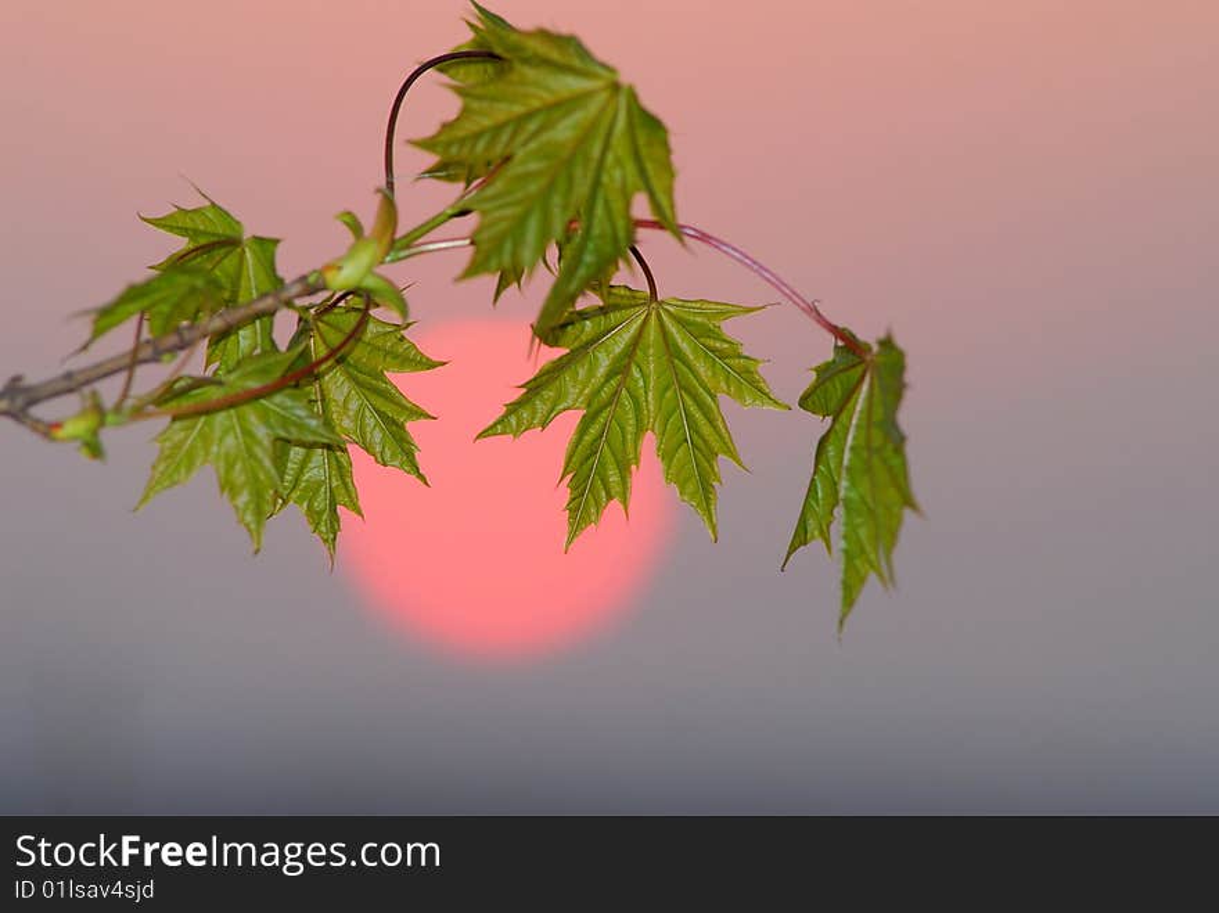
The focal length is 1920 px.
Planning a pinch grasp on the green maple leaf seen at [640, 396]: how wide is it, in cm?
~7.5 cm
